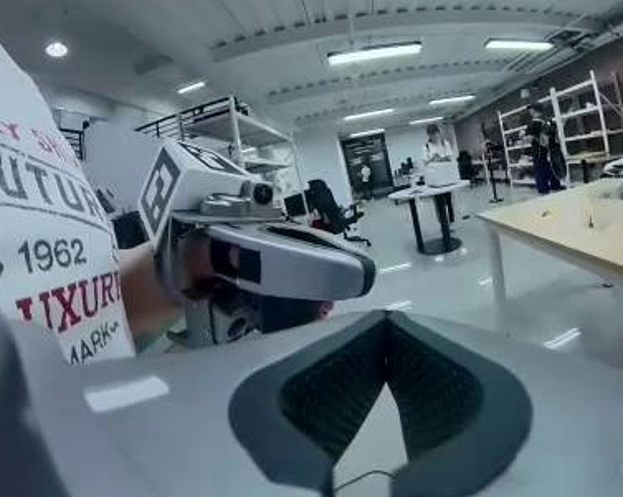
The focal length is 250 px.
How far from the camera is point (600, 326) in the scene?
86.0cm

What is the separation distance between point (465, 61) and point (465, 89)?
1.005 metres

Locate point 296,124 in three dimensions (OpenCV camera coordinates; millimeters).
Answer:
(-482, -2906, 5656)

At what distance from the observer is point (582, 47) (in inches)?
62.55

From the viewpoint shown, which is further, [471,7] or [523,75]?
[523,75]

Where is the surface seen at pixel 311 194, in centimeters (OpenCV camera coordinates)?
(-1.8, -78.2, 365.4)

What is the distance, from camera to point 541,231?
0.637 meters

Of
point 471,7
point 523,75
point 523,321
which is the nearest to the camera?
point 523,321

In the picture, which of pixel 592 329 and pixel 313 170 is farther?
pixel 313 170

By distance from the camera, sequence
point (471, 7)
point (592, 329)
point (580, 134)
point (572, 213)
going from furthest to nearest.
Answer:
1. point (580, 134)
2. point (471, 7)
3. point (592, 329)
4. point (572, 213)

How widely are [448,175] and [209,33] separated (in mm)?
3288

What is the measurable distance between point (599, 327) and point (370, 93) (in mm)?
5480

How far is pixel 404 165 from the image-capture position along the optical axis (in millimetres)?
5320

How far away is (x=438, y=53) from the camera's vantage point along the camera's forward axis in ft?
10.114

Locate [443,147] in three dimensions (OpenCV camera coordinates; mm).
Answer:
(1817, -1404, 2969)

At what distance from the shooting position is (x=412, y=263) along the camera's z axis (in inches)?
112.04

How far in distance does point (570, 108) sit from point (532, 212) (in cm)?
467.7

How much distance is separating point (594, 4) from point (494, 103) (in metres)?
3.210

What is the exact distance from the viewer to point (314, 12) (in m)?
2.077

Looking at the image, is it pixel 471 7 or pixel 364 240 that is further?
pixel 364 240

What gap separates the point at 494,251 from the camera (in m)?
1.085

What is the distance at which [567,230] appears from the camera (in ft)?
1.823

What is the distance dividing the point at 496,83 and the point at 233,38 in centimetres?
538.8
